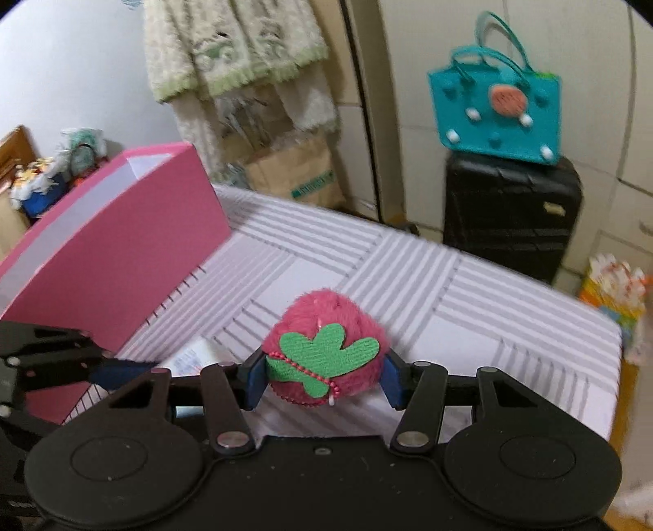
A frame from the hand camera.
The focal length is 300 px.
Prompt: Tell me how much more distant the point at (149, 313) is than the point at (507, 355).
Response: 8.7cm

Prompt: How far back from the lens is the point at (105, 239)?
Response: 19.7cm

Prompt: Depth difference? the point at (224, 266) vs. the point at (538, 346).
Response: 11.8cm

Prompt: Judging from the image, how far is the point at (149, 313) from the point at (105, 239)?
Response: 8.4cm

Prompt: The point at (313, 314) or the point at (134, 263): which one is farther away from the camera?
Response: The point at (134, 263)

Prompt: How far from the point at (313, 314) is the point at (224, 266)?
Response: 17.2cm

